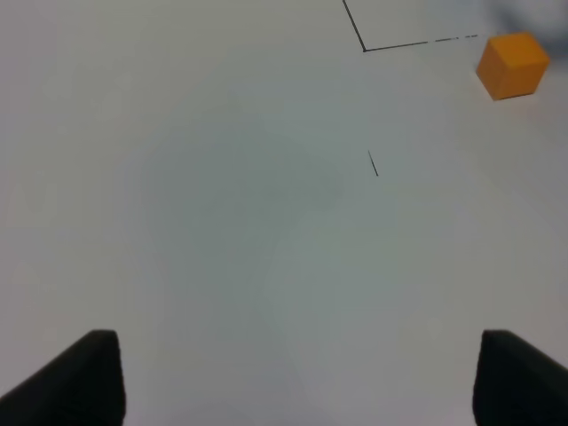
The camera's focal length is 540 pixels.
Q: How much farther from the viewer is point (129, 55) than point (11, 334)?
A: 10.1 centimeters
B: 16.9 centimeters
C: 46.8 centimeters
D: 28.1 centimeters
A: B
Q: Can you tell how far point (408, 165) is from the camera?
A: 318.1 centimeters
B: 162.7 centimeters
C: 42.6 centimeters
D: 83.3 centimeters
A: C
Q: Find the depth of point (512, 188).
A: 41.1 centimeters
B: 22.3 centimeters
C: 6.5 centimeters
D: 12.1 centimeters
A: A
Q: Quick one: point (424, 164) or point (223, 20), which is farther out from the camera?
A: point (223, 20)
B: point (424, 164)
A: A
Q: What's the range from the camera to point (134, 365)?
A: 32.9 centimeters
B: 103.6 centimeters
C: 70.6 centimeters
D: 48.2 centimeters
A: A
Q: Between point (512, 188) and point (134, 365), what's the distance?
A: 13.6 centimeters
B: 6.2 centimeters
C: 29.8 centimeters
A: C
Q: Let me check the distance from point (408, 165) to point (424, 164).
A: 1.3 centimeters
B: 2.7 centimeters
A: A
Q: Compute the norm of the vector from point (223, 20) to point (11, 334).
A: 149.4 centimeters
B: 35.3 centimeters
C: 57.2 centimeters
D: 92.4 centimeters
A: B
